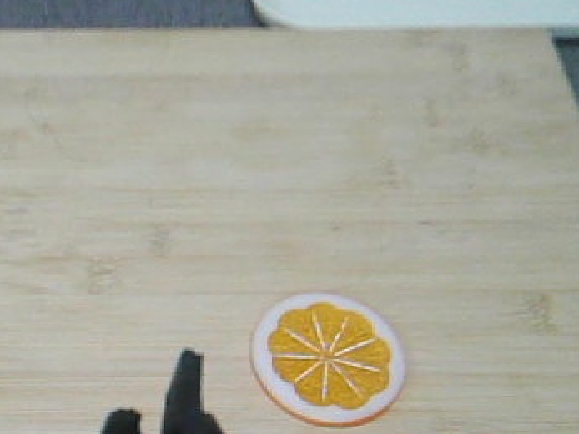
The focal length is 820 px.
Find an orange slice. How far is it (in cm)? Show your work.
Position in the image: (326, 354)
Edges: (252, 359), (404, 359)
Span in the image = 404 - 252 = 152 px
True span ≈ 5.7 cm
Depth = focal length · true span / span in the image = 820 · 5.7 / 152 = 30.8 cm
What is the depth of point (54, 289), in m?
0.34
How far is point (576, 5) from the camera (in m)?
0.46
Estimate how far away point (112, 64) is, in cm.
41.9
